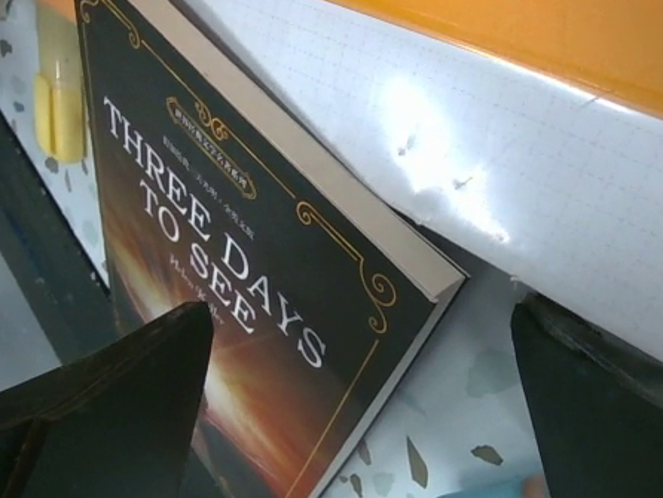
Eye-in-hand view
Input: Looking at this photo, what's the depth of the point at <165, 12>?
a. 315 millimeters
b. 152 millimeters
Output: b. 152 millimeters
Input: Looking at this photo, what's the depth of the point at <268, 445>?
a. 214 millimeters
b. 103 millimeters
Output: a. 214 millimeters
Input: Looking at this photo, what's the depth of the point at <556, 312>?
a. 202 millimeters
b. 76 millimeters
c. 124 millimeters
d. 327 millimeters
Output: c. 124 millimeters
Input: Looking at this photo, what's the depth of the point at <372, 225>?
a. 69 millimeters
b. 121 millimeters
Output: b. 121 millimeters
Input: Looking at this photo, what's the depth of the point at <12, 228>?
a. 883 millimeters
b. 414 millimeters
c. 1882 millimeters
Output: b. 414 millimeters
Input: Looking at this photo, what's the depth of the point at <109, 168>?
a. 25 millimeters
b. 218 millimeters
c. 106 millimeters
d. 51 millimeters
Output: b. 218 millimeters
